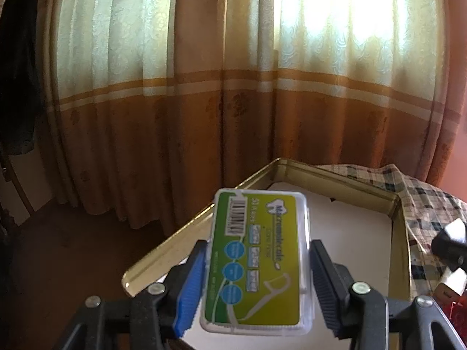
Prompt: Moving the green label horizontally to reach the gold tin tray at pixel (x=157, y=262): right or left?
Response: left

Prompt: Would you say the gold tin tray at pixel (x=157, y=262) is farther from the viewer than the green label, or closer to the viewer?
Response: farther

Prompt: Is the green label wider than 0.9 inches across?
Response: yes

